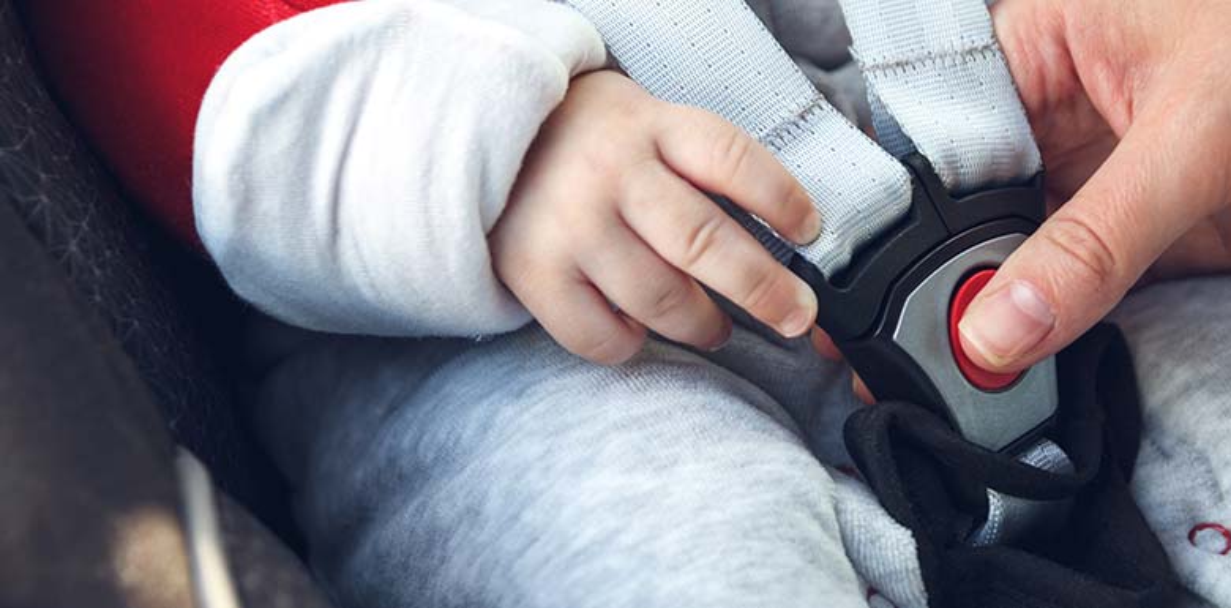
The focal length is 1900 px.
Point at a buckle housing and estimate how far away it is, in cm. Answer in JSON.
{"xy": [919, 308], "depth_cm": 44.1}
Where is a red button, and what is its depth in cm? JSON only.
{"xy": [955, 340], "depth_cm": 44.5}
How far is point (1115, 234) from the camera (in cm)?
43.3
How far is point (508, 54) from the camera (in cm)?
41.8
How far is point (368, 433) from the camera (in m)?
0.478
